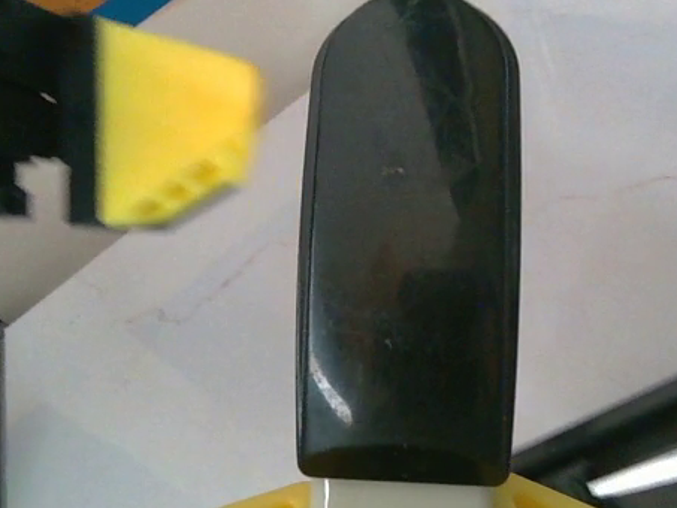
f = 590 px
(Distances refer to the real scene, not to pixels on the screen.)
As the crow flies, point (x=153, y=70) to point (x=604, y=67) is 13.1 inches.
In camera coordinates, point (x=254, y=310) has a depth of 15.5 inches.
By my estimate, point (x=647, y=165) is 12.1 inches from the camera.
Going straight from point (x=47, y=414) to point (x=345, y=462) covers 17.0 inches.
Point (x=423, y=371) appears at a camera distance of 2.6 inches.
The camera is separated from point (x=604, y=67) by 15.4 inches.
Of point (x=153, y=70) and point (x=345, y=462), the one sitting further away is point (x=153, y=70).
